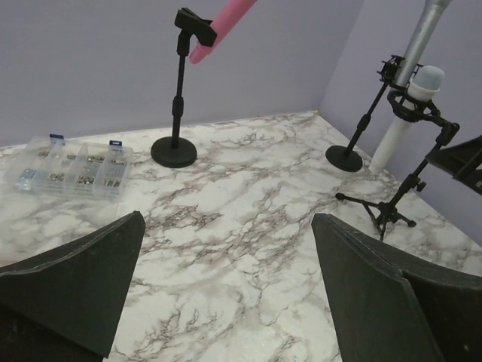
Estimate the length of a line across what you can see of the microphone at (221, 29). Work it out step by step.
Actual span: about 3.3 cm
Opposite edges: (212, 21), (227, 34)
Apparent span = sqrt((227 - 212)^2 + (34 - 21)^2) = 20 px
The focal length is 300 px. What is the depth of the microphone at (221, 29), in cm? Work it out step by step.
Depth = focal length * actual span / apparent span = 300 * 3.3 / 20 = 49.5 cm
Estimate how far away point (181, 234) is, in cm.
54.9
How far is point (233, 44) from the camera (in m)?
0.751
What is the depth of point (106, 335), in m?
0.110
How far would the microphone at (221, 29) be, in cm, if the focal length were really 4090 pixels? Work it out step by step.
Depth = focal length * actual span / apparent span = 4090 * 3.3 / 20 = 674.9 cm
